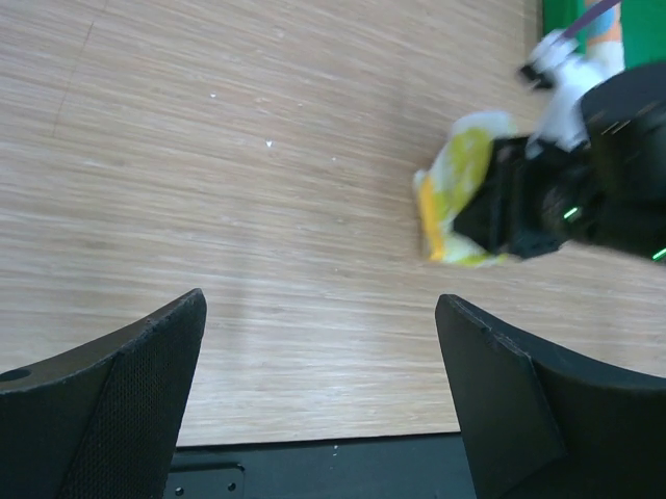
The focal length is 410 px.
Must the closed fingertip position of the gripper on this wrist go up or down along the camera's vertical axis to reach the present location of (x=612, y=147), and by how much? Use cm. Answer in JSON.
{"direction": "up", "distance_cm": 7.4}

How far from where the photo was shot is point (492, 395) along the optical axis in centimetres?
10.1

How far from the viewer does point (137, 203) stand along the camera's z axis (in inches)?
12.93

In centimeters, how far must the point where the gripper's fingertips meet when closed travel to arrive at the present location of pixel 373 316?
26.2

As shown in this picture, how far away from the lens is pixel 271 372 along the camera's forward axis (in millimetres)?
359

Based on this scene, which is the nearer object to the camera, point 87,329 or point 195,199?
point 87,329

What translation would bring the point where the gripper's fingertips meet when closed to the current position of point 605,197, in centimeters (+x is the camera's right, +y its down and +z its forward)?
(17.7, -5.3, 10.9)

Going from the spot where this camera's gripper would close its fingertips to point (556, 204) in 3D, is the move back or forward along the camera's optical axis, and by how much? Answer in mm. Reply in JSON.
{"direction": "forward", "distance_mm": 142}

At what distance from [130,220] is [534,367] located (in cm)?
32.1

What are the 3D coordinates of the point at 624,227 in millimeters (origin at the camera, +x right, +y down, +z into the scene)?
(178, -15, 247)

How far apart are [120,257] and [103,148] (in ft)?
0.29

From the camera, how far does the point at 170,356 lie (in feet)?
0.37

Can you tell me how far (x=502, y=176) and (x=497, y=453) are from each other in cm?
26.7

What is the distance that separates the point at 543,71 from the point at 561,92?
0.02 metres

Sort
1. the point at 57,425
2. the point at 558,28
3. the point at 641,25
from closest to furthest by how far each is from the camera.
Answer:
1. the point at 57,425
2. the point at 558,28
3. the point at 641,25

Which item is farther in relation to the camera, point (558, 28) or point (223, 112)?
point (558, 28)

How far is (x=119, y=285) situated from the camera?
1.041 feet

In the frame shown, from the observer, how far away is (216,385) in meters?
0.34

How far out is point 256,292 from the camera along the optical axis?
360 mm

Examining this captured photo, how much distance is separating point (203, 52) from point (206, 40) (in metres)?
0.01

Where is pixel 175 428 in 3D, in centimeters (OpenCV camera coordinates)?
(-4.6, 5.2, 11.8)

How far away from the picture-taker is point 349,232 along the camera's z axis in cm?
40.2

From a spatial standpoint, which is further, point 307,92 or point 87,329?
point 307,92

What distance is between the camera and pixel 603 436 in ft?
0.20

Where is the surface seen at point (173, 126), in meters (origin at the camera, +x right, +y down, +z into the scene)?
(-0.136, -0.107, 0.345)

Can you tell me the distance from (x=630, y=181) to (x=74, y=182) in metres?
0.37

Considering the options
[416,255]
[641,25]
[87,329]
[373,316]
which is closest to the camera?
[87,329]
